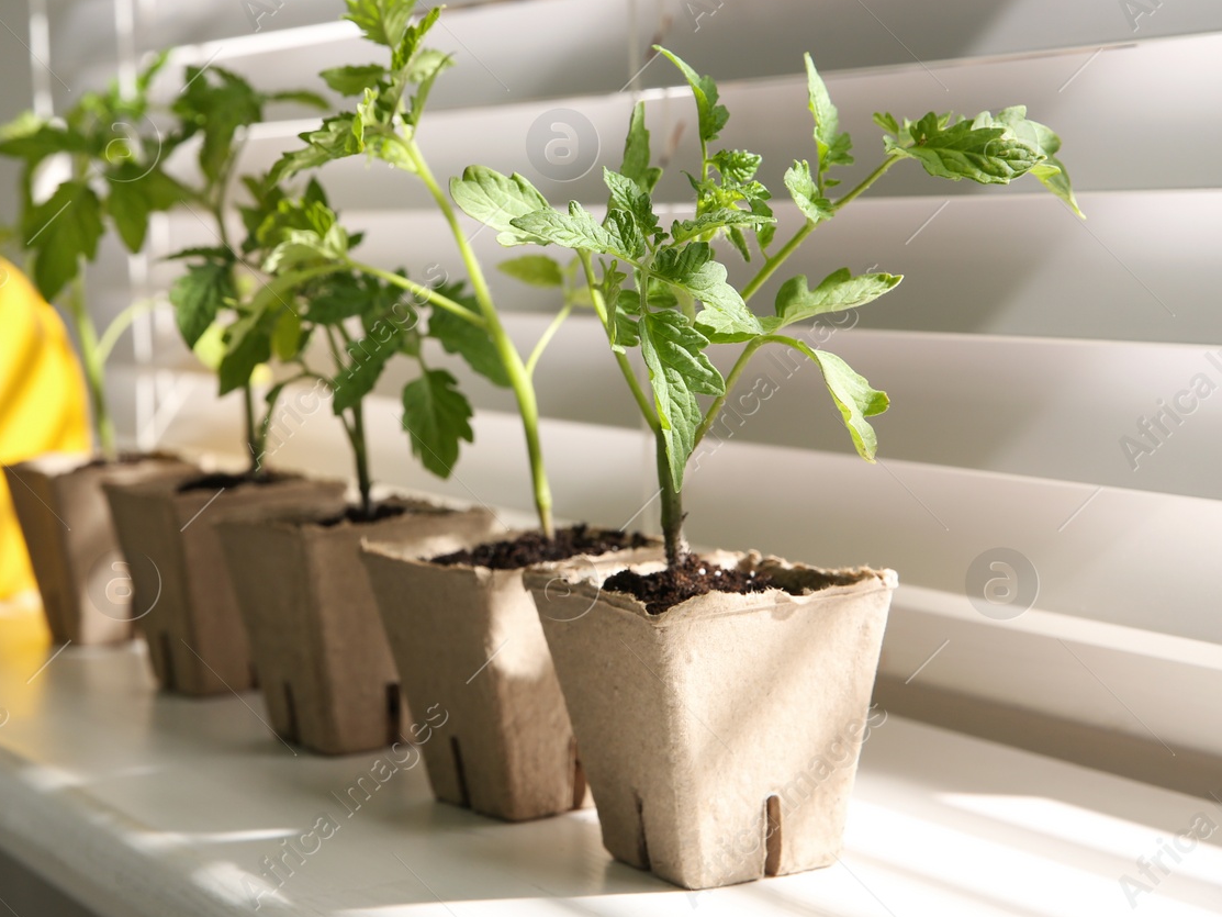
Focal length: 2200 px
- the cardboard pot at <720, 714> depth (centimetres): 53.5
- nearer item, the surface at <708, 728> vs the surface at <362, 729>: surface at <708, 728>
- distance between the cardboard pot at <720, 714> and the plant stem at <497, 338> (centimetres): 12.9
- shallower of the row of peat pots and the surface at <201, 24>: row of peat pots
